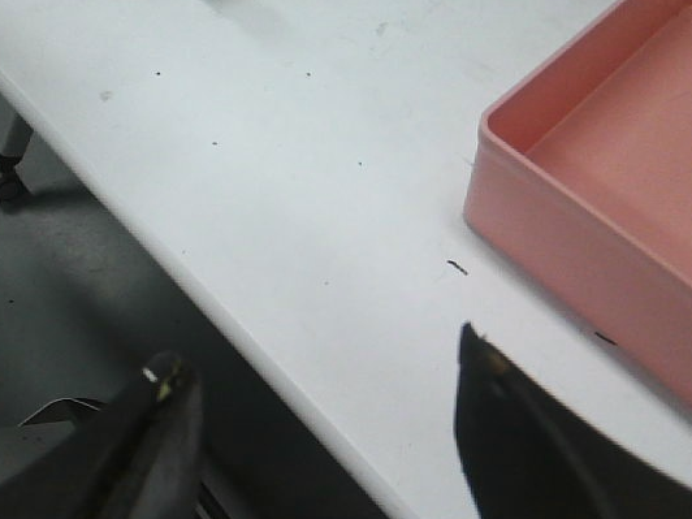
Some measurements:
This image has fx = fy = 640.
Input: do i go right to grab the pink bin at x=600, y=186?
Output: yep
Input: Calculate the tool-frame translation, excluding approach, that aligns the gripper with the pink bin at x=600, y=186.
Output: It's 19.4 cm to the right and 6.4 cm down in the gripper's frame.
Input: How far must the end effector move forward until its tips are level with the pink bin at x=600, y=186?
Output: Around 33.1 cm to go.
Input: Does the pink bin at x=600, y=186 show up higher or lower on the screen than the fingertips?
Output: The pink bin at x=600, y=186 is higher in the camera image.
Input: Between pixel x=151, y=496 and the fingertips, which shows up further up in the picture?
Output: The fingertips are further up in the picture.
